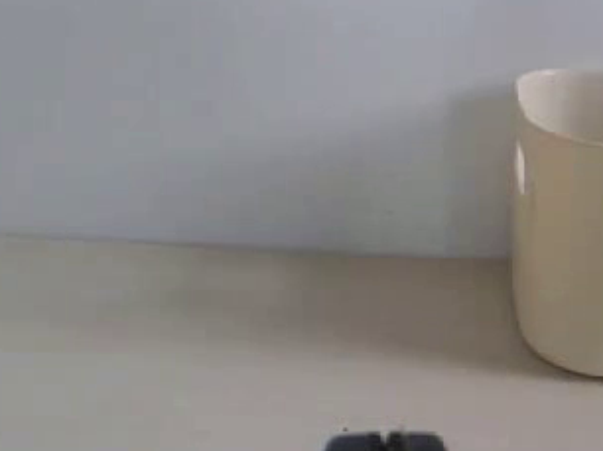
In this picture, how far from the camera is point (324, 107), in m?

0.668 m or so.

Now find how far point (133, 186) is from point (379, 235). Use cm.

I'd say 18.1 cm.

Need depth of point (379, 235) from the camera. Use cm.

The camera is 70.6 cm from point (379, 235).

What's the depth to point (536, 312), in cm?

I'd estimate 56.4 cm.

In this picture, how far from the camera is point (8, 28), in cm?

Somewhere near 66.6 cm.

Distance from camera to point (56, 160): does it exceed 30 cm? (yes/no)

Yes

